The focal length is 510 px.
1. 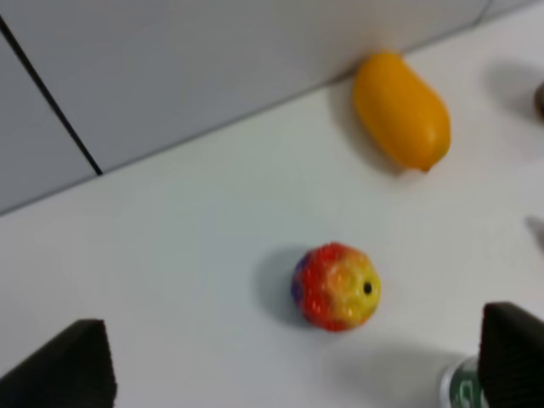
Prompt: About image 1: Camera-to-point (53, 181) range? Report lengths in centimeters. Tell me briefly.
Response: Point (53, 181) sits about 41.0 centimetres away.

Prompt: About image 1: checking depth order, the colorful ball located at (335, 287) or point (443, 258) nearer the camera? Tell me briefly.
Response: The colorful ball located at (335, 287).

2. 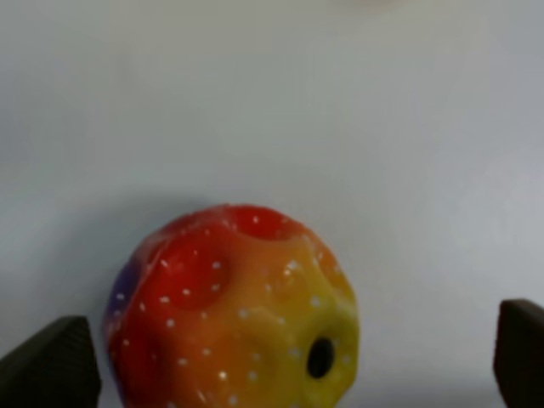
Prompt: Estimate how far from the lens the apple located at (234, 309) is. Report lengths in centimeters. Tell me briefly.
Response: Estimated at 10.0 centimetres.

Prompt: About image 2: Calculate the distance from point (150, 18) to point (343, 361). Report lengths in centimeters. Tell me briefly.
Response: That's roughly 11.5 centimetres.

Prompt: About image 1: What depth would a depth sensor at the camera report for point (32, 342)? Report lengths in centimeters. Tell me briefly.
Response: I'd estimate 37.3 centimetres.

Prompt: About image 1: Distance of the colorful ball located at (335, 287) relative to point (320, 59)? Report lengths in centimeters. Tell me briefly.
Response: Roughly 20.5 centimetres.

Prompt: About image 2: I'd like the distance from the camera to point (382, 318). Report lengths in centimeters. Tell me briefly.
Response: 16.6 centimetres or so.

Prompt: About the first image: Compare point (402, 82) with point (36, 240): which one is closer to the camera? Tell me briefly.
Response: Point (36, 240) is the nearer one.

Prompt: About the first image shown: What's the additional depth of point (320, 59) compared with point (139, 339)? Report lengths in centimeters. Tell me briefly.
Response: Just about 7.0 centimetres.

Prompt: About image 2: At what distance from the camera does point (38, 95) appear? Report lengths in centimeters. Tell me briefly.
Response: 15.1 centimetres, roughly.

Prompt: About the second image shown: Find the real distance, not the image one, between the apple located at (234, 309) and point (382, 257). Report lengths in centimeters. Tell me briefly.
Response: 8.0 centimetres

